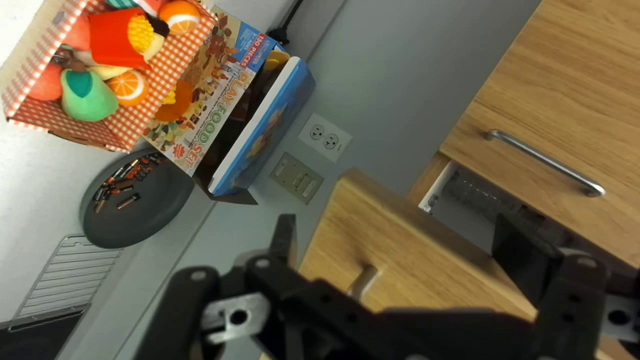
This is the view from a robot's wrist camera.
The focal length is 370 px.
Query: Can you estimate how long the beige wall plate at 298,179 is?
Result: 11.2 centimeters
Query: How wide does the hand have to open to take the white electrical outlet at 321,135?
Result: 7.1 centimeters
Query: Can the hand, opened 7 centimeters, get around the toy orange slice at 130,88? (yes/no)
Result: yes
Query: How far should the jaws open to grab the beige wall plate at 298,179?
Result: 7.2 centimeters
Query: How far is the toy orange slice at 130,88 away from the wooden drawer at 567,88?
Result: 56.8 centimeters
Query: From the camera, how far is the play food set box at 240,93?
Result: 64.5 centimeters
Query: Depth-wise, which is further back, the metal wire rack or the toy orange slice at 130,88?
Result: the metal wire rack
